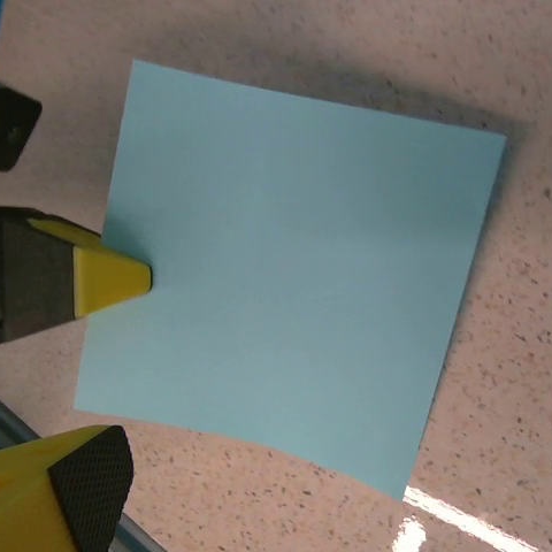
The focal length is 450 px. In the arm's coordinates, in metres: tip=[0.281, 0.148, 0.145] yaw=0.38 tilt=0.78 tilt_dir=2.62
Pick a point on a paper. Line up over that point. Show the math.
Paper: pixel (305, 229)
Spot straight below the gripper: (502, 383)
Offset right in the image ≈ -0.085 m
Offset up in the image ≈ 0.078 m
Image right, in the arm's axes = (cos(yaw), sin(yaw)) = (cos(0.38), sin(0.38)) = (0.929, 0.371)
Image up, in the arm's axes = (-sin(yaw), cos(yaw)) = (-0.371, 0.929)
Move = offset right · image right + offset up · image up = -0.085 · (0.929, 0.371) + 0.078 · (-0.371, 0.929) = (-0.108, 0.041) m
Goal = tip + move = (0.281, 0.148) + (-0.108, 0.041) = (0.173, 0.189) m
Distance to move = √((-0.108)² + 0.041²) = 0.116 m
Lined up before the move (within 0.02 m)? 0.116 ≥ 0.02, so no
